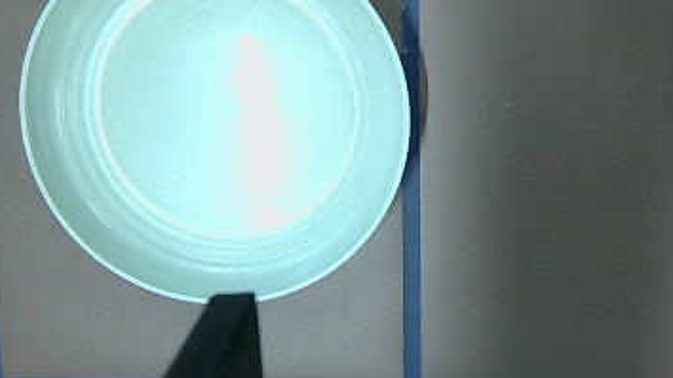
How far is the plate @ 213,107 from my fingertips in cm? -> about 34.0 centimetres
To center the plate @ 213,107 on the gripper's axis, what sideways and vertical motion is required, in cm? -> 14.8 centimetres left and 2.7 centimetres down
